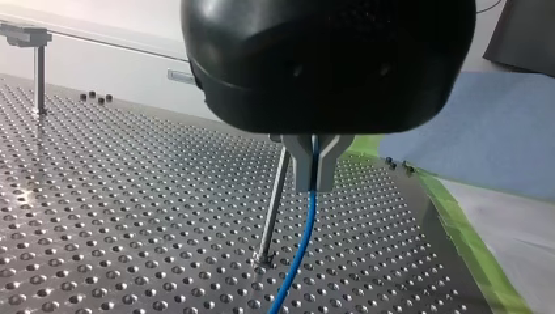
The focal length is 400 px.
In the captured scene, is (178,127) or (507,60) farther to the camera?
(507,60)

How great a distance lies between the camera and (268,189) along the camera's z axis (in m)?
0.474

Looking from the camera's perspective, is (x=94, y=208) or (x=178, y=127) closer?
(x=94, y=208)

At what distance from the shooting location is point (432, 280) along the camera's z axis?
0.360 metres

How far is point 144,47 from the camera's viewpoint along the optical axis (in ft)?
3.710

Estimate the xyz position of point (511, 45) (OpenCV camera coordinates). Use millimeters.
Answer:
(675, -367, 1176)

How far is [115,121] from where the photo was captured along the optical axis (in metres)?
0.588

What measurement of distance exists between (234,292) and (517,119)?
3.025 ft

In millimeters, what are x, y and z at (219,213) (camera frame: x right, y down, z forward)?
(-62, 44, 390)

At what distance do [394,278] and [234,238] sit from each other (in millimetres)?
144

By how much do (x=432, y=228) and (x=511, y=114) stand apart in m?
0.659

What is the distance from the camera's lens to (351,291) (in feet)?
1.043

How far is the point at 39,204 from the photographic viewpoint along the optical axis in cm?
33.8

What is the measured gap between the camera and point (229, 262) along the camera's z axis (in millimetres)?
319

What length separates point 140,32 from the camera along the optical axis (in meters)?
1.343

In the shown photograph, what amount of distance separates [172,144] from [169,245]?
0.813 feet

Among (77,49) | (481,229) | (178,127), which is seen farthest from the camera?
(77,49)
